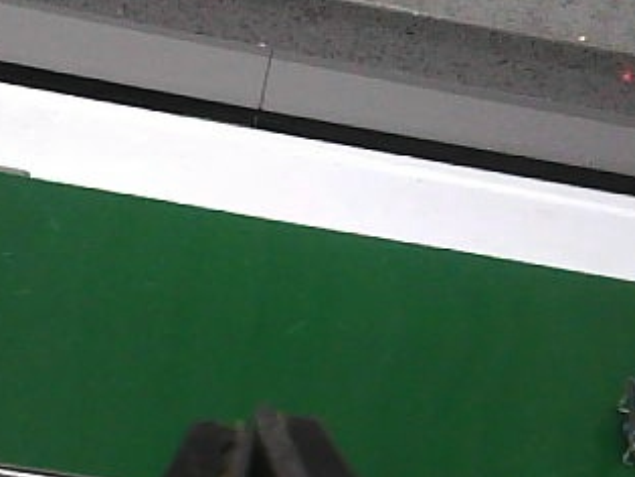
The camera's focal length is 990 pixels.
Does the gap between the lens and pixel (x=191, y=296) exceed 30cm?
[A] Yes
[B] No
[A] Yes

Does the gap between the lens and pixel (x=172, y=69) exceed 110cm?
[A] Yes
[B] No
[B] No

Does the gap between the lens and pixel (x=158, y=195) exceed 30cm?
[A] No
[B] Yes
[B] Yes

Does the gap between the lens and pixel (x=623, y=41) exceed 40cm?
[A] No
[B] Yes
[B] Yes

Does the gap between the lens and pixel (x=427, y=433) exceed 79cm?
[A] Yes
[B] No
[B] No

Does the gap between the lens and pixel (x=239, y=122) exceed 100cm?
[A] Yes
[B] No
[B] No

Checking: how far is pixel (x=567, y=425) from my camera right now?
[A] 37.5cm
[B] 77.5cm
[A] 37.5cm

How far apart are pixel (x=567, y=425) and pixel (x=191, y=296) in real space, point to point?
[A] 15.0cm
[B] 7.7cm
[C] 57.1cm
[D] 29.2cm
[A] 15.0cm

